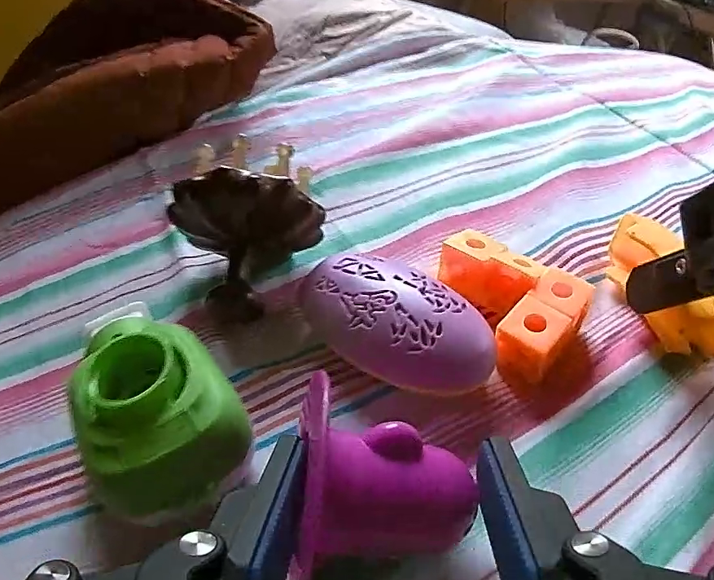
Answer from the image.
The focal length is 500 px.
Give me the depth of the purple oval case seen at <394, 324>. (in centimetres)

15.4

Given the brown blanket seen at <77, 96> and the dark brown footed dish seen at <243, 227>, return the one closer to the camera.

dark brown footed dish

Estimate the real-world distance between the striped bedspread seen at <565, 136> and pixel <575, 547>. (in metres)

0.292

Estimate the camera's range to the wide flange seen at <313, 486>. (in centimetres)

8.9

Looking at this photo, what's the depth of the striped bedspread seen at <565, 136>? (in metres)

0.300

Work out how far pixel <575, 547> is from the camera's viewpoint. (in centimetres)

6.7

